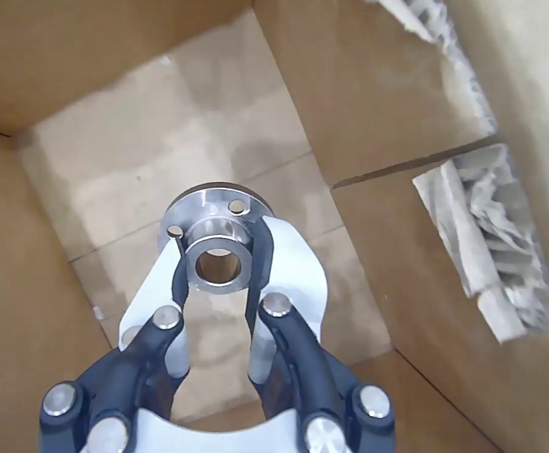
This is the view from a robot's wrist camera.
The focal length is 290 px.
If I'm looking through this camera, how far away is the metal flange at [209, 209]? Answer in cm. Tell me briefly. Answer: 12.1 centimeters.
If I'm looking through this camera, how far away is point [2, 392]? Answer in cm. Tell me briefly. Answer: 13.3 centimeters.
If I'm looking through this camera, how far away is point [308, 52]? Answer in cm. Tell me briefly. Answer: 15.5 centimeters.
If I'm looking through this camera, how far away is point [239, 363]? Answer in cm. Tell me briefly. Answer: 24.3 centimeters.
If I'm looking through this camera, how far away is point [89, 314]? Answer in cm. Tell me briefly. Answer: 22.4 centimeters.
If I'm looking through this camera, how far away is point [68, 9]? Answer in cm. Tell me briefly. Answer: 13.0 centimeters.
